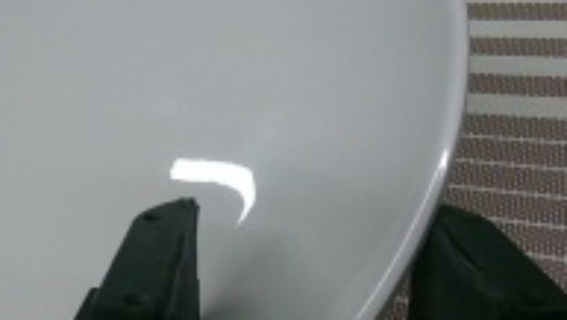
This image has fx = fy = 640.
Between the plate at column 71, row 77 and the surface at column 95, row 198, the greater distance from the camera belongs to the plate at column 71, row 77.
